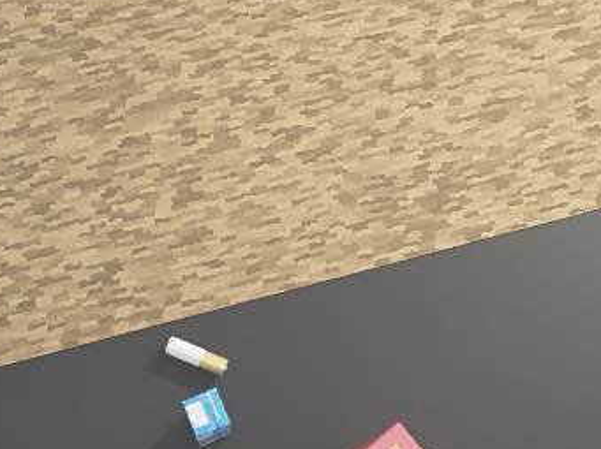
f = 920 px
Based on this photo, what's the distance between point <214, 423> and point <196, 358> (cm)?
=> Approx. 8 centimetres.
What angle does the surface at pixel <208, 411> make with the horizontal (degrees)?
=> Approx. 0 degrees.
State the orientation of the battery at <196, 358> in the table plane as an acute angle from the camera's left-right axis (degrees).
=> Approx. 22 degrees.
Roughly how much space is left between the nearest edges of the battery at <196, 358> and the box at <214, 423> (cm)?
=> Approx. 2 centimetres.
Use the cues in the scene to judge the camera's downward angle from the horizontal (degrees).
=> Approx. 71 degrees.
